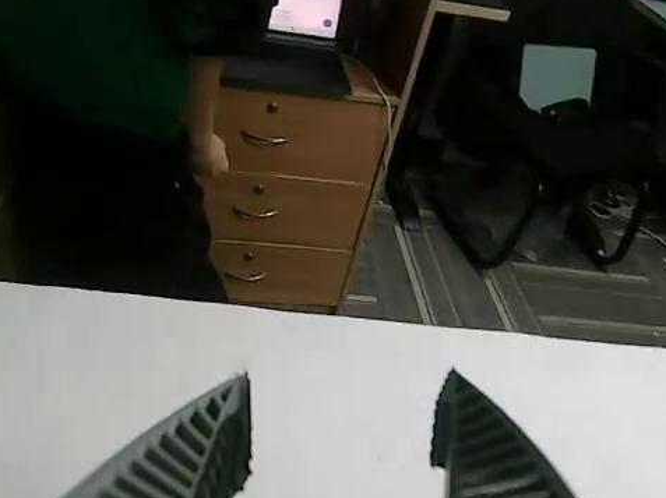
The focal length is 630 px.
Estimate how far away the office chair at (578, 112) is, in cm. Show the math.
Real size ≈ 53.5 cm
Edges: (448, 83), (659, 130)
Size in the image = √((659 − 448)² + (130 − 83)²) = 216 px
Distance = focal length × real size ÷ size in the image = 630 × 53.5 ÷ 216 = 156.0 cm
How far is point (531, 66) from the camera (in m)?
1.552
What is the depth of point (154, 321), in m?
0.526
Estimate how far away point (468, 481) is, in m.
0.100
